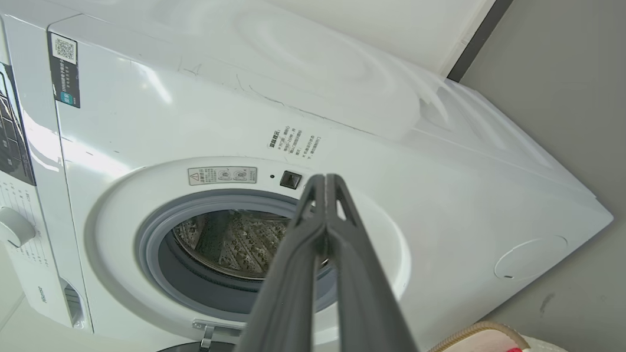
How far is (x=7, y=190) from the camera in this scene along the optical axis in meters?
0.36

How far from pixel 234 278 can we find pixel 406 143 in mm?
484

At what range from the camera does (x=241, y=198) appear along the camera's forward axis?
37.4 centimetres

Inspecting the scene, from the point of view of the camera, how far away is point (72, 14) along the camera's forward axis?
262mm

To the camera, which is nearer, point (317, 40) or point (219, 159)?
point (219, 159)

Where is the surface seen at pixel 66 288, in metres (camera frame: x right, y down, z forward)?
(-0.405, 0.185, 0.480)

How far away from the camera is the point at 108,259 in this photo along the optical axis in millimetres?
450

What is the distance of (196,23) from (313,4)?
48.7 cm

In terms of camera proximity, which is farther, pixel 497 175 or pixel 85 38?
pixel 497 175

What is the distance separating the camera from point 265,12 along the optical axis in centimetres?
56.9

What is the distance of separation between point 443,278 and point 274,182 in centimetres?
31.9

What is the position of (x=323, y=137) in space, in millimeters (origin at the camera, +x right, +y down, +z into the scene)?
(10, -40, 297)

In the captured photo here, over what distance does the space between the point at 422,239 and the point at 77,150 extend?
0.43m

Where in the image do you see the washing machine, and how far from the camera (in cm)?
[241, 105], 27.4 cm

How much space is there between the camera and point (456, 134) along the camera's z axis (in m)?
0.41

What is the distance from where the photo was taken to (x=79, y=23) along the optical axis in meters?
0.26

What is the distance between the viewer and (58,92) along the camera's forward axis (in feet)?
0.88
